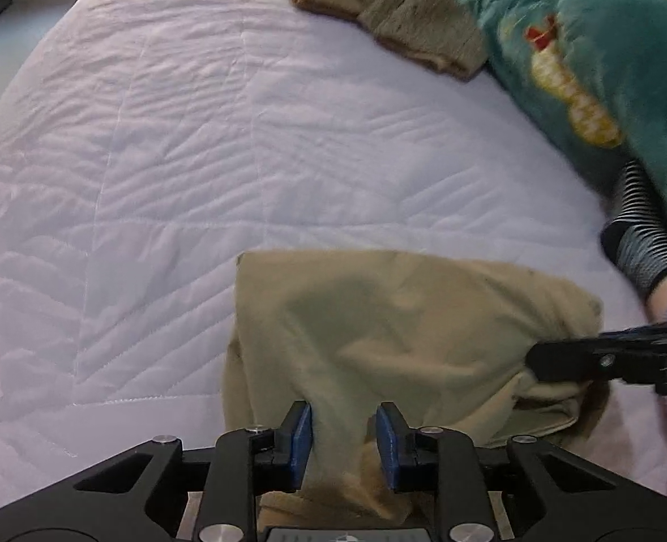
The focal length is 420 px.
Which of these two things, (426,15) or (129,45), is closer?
(129,45)

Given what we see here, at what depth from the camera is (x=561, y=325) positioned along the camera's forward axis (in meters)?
0.157

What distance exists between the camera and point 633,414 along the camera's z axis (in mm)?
314

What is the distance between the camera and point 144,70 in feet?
1.324

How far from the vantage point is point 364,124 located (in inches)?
17.75

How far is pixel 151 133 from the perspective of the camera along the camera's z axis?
1.126 ft

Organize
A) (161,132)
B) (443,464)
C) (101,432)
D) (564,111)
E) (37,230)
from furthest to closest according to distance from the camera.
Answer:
1. (564,111)
2. (161,132)
3. (37,230)
4. (101,432)
5. (443,464)

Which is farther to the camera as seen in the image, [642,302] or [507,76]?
[507,76]

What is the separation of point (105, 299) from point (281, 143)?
22.3 centimetres

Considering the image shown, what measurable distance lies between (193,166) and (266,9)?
0.443 meters

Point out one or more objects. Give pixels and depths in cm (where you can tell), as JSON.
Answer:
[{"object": "khaki garment", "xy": [400, 327]}, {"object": "teal blanket", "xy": [665, 88], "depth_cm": 35.4}, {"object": "lilac quilted bed", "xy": [172, 145], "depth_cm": 34.1}]

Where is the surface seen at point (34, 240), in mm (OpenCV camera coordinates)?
(-218, -27, 251)

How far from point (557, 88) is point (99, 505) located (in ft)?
2.267

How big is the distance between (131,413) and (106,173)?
20.0 centimetres

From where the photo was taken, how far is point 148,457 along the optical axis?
8.1 cm

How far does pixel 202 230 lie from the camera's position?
29.5cm

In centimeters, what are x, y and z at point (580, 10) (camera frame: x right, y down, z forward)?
(34.8, -38.9, 44.6)

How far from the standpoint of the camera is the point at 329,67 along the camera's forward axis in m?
0.524
